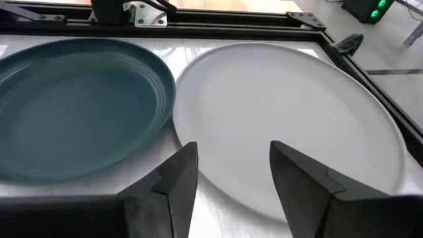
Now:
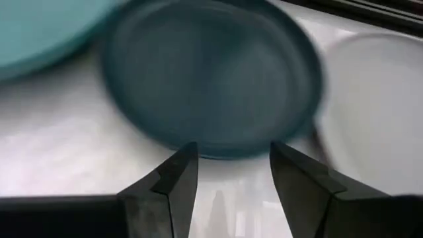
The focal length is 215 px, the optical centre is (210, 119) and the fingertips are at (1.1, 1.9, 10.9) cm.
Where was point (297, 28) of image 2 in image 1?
[154, 57]
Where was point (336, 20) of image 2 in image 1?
[195, 42]
